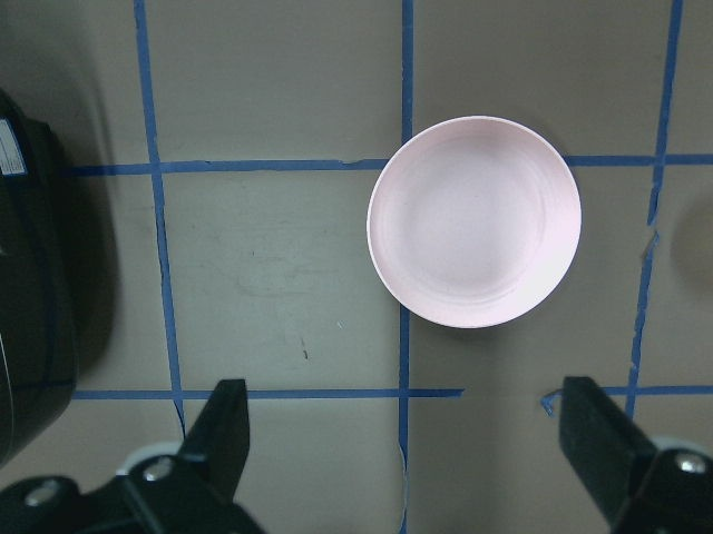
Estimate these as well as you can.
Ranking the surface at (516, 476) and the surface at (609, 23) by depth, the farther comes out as the surface at (516, 476).
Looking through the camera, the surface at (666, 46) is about eighteen inches away.
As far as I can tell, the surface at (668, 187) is twenty inches from the camera.
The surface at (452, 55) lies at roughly nineteen inches from the camera.
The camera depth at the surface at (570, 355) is twenty-one inches.
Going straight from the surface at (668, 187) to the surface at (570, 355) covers seven inches.
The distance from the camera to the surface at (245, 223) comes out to twenty inches.
